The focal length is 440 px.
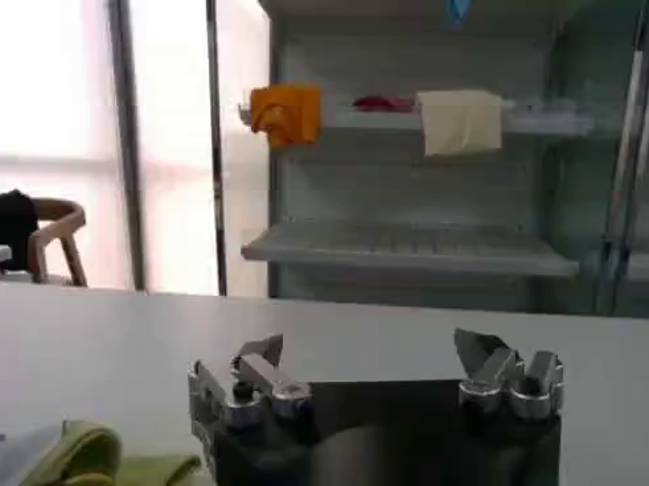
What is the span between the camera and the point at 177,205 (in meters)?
1.914

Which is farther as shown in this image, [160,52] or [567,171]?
[160,52]

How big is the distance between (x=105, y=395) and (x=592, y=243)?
1.220 meters

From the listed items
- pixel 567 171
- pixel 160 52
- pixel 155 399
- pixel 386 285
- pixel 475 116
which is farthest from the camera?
pixel 160 52

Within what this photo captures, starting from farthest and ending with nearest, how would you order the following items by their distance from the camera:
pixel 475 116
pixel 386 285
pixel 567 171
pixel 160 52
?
pixel 160 52 → pixel 386 285 → pixel 567 171 → pixel 475 116

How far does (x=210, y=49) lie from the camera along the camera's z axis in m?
1.039

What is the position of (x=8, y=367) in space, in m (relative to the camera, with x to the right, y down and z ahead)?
(-0.322, 0.128, 0.471)

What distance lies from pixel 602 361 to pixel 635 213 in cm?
64.9

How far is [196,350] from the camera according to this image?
50.5 cm

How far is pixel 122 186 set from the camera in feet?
6.370

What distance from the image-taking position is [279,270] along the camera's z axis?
1.606 metres

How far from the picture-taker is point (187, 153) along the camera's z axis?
6.075 feet

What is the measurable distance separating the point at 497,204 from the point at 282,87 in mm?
801

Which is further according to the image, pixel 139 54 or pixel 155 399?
pixel 139 54

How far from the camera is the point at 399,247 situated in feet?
4.030

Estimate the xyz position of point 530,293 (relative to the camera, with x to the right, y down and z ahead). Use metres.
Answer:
(0.714, 0.176, 1.454)

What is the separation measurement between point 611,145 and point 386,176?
691mm

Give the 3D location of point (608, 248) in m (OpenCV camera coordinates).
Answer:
(0.671, 0.014, 0.974)

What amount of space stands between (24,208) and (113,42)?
73.7 centimetres

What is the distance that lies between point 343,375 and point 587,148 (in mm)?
1125

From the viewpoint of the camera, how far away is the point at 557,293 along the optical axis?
53.45 inches

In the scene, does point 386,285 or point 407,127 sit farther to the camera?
point 386,285

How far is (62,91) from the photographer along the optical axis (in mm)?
1924
